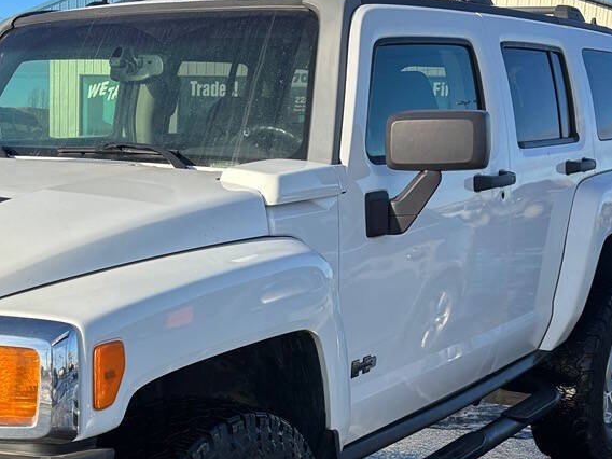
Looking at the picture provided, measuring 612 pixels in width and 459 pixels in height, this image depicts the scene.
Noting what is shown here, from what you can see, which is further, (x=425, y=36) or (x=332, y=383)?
(x=425, y=36)

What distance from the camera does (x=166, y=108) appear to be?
3.55 m

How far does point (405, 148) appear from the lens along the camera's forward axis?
3177 millimetres

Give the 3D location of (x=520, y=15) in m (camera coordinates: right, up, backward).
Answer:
(0.92, 0.92, -4.91)

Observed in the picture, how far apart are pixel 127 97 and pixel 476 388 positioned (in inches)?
72.0

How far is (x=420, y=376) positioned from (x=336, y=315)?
919 mm

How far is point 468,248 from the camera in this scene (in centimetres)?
405

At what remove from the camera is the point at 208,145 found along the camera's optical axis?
11.2 ft

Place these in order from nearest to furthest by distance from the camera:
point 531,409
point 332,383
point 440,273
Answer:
point 332,383
point 440,273
point 531,409

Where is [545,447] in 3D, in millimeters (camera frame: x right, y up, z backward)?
(1181, -1087, -5477)

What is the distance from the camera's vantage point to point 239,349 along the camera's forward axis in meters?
2.86

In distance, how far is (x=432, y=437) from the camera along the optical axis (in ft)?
19.8

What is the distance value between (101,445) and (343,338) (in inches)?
34.7

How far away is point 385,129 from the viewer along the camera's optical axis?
140 inches

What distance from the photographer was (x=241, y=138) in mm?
3406

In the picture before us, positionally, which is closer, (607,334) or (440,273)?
(440,273)

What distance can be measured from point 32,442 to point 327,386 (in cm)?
109

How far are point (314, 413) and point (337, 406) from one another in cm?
7

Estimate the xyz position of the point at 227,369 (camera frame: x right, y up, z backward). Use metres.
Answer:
(-0.21, -0.38, -2.96)

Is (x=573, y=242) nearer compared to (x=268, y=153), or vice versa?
(x=268, y=153)

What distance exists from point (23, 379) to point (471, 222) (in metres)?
2.29

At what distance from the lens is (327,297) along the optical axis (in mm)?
2989

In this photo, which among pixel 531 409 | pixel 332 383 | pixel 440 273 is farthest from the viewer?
pixel 531 409
